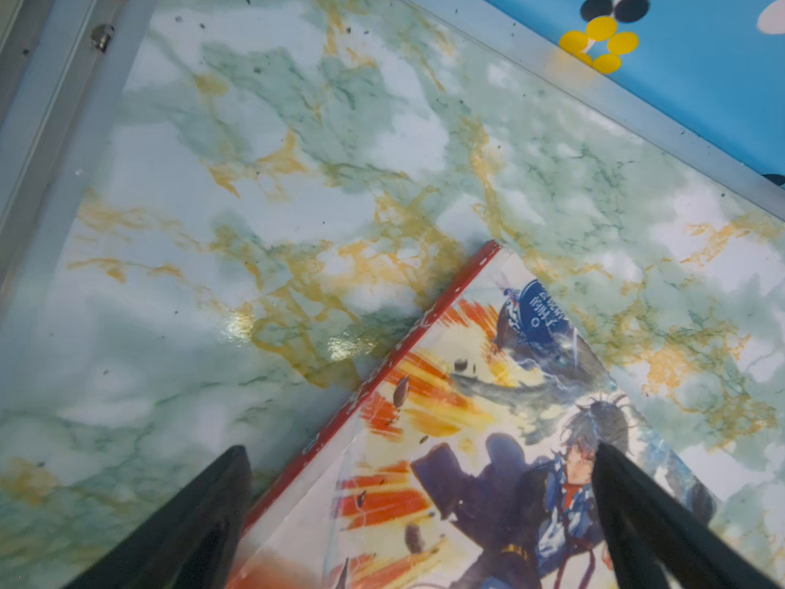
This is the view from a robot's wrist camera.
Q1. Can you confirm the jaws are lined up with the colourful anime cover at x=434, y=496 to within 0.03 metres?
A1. nope

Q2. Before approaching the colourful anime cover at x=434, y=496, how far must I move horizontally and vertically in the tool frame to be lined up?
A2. 0.007 metres to the right; 0.041 metres down

